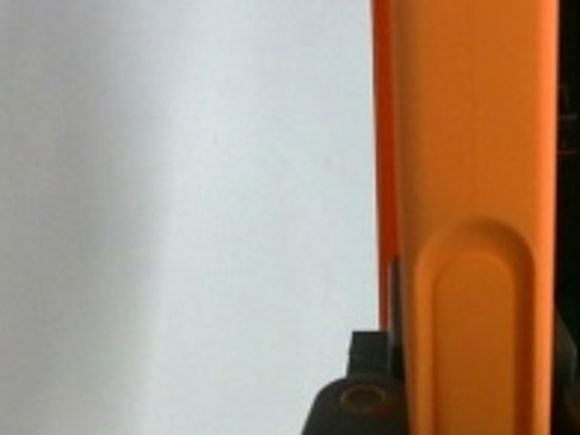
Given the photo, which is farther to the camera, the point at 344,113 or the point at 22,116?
the point at 344,113

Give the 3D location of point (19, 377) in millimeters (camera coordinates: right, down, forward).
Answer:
(-67, 41, 173)

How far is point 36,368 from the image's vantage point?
6.99 inches

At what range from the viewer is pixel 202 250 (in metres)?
0.242

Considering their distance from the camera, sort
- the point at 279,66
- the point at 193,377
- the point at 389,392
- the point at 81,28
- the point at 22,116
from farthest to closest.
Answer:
the point at 279,66
the point at 193,377
the point at 81,28
the point at 22,116
the point at 389,392

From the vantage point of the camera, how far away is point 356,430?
0.071m

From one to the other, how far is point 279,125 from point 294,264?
64mm

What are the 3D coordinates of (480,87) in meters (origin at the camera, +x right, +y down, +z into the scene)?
(0.016, -0.011, 0.052)

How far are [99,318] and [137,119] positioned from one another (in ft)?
0.210

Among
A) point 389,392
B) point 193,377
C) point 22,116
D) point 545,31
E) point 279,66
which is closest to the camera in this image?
point 545,31

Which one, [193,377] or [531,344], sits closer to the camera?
[531,344]

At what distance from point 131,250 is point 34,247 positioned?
0.036 metres

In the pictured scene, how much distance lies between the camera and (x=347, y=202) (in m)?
0.359

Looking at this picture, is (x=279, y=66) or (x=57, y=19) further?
(x=279, y=66)

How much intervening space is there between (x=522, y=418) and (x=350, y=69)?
33.2cm

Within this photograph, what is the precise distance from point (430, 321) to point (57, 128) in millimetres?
155

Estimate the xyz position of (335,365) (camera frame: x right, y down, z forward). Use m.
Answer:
(0.025, 0.077, 0.333)

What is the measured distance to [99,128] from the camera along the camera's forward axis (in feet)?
0.667

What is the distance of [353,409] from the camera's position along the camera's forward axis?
0.250 feet

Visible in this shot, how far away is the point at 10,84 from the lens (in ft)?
0.586

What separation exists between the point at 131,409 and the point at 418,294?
0.552 ft

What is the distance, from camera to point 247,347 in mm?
263

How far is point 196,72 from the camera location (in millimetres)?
247
